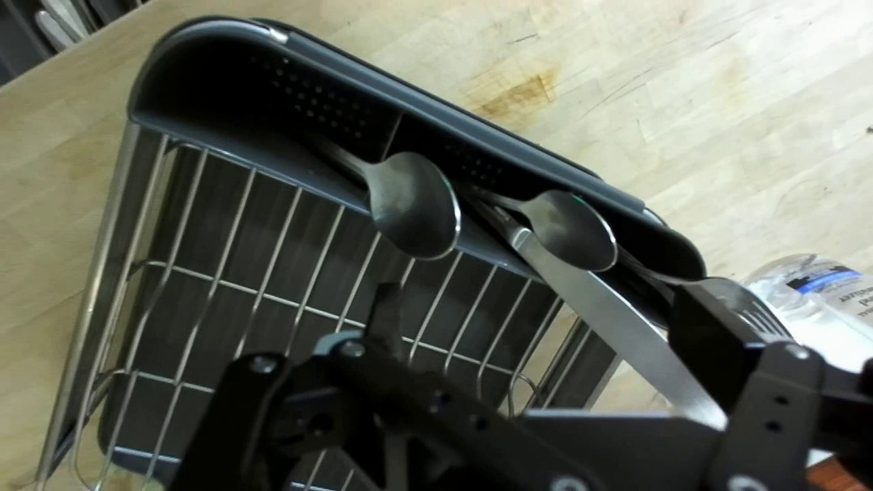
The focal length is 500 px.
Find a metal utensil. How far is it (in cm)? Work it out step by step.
Pixel: (571, 229)
Edges: (535, 234), (567, 192)
Apparent size = sqrt((567 - 535)^2 + (234 - 192)^2) = 53 px
Actual size ≈ 2.5 cm
Depth = focal length * actual size / apparent size = 500 * 2.5 / 53 = 23.6 cm
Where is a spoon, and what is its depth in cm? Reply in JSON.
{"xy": [413, 200], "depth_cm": 21.1}
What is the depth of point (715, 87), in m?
0.40
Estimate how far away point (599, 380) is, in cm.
34.6
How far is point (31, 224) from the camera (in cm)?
36.2
